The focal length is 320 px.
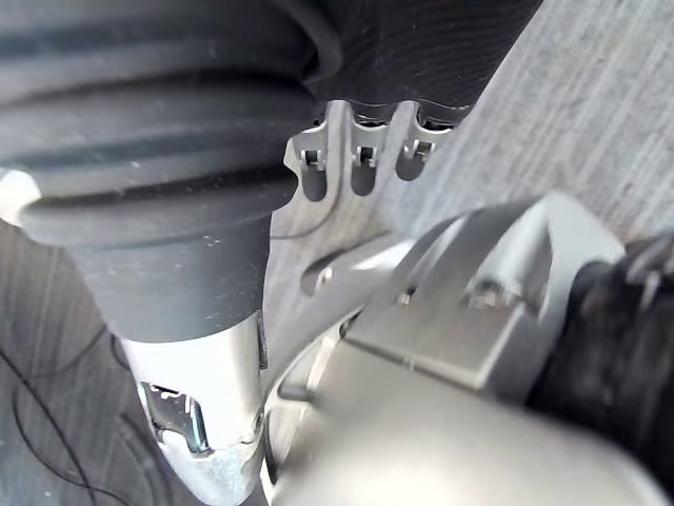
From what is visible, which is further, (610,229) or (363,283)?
(610,229)

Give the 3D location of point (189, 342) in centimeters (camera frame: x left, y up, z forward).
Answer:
(2.7, -1.5, 6.1)

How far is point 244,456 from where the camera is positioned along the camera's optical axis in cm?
12.0

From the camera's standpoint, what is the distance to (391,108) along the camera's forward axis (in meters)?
0.108

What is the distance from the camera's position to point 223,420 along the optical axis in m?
0.075

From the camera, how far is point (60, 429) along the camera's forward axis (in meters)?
0.932

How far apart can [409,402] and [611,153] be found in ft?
2.031

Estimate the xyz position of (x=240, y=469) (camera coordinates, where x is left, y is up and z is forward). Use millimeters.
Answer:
(34, -79, 123)

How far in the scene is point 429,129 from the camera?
0.127 metres

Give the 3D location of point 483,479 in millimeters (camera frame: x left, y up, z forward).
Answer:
(-43, -59, 87)

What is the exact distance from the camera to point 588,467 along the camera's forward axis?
7.8 cm

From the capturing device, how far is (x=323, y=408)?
13.5 centimetres

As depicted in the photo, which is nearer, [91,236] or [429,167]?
[91,236]

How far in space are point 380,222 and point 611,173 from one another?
0.373m

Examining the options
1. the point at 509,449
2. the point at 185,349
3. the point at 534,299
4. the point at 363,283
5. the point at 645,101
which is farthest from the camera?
the point at 645,101

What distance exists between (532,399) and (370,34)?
12.2 cm

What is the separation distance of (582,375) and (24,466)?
1520 mm

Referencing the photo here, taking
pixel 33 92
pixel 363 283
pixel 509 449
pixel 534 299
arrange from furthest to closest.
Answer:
pixel 363 283, pixel 534 299, pixel 509 449, pixel 33 92

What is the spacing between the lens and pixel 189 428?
103mm

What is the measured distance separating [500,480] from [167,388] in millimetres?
88

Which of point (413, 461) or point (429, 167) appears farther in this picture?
point (429, 167)

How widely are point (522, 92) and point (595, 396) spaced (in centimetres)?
58.0

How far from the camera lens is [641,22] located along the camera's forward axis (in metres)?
0.466
